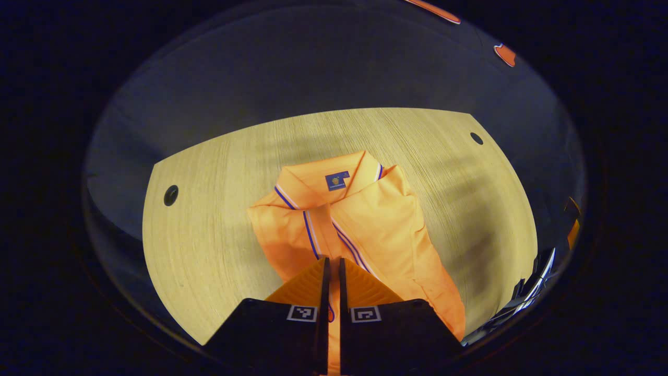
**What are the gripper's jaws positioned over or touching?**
An orange collared shirt

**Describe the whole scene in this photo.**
A wide-angle view looks down at an orange collared shirt with striped trim lying on a light wood-grain table. Two dark gripper jaws with orange ribbed fingers and black-and-white markers reach in from the bottom. The area around the table is dark, with a couple of small orange shapes near the top.

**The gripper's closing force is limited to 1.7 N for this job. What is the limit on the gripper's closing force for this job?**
The closing force is limited to 1.7 N.

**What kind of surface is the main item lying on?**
It is lying on a light wood-grain tabletop with a round dark fitting near each far corner.

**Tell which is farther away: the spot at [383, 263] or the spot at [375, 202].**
spot at [375, 202]

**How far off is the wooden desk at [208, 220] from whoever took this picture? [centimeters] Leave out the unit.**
24.0

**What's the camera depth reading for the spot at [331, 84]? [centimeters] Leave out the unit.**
26.1

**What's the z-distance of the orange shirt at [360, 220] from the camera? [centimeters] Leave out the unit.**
23.0

